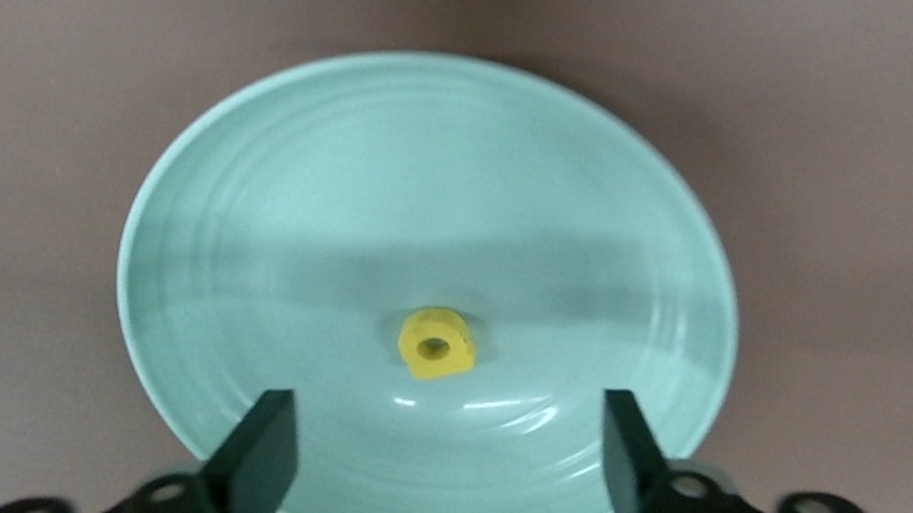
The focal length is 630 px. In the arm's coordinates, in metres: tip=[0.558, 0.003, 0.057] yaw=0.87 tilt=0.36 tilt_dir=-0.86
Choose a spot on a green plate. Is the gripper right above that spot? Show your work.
Green plate: pixel (289, 200)
Where the gripper would land: (468, 281)
Error right in the image: about -0.058 m
Error up in the image: about 0.031 m
Image right, in the arm's axes = (cos(yaw), sin(yaw)) = (cos(0.87), sin(0.87)) = (0.645, 0.764)
Image up, in the arm's axes = (-sin(yaw), cos(yaw)) = (-0.764, 0.645)
Move = error right * image right + error up * image up = -0.058 * (0.645, 0.764) + 0.031 * (-0.764, 0.645) = (-0.061, -0.024) m
Target = tip + move = (0.558, 0.003) + (-0.061, -0.024) = (0.497, -0.021) m
Distance to move = sqrt((-0.061)^2 + (-0.024)^2) = 0.066 m
Lined up (within 0.02 m)? 0.066 >= 0.02, so no
